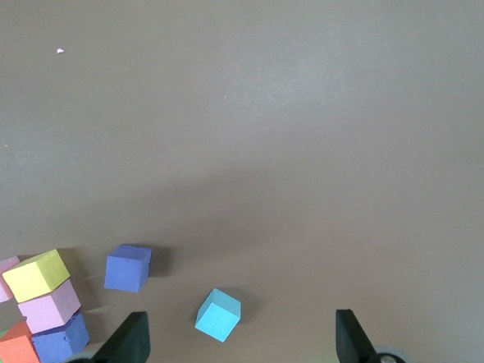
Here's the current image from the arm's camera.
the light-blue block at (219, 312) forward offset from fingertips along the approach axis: 38.3 cm
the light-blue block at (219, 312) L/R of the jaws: left
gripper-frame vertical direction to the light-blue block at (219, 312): down
